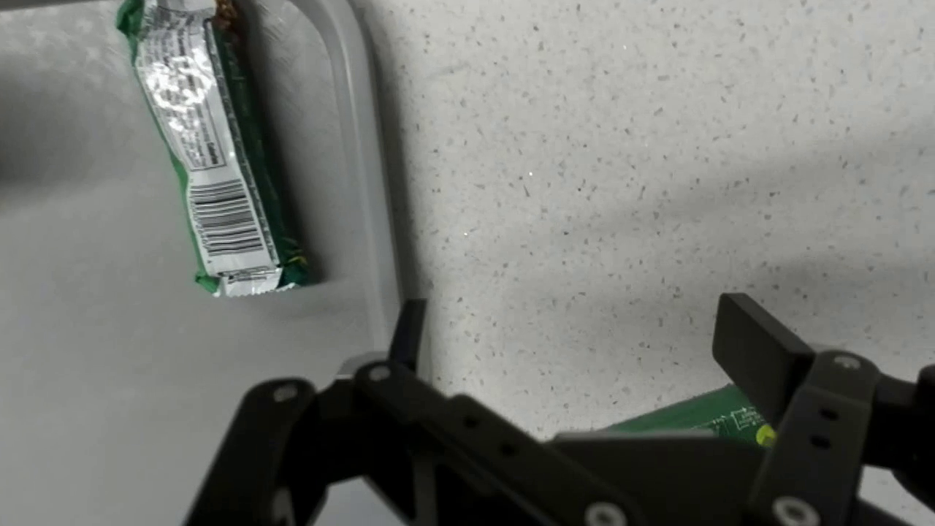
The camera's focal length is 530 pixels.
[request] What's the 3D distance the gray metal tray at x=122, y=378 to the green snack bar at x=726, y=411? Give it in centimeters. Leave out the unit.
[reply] 30.2
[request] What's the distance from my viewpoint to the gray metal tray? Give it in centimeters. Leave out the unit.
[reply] 27.9
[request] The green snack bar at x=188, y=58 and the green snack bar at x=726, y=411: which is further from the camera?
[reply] green snack bar at x=726, y=411
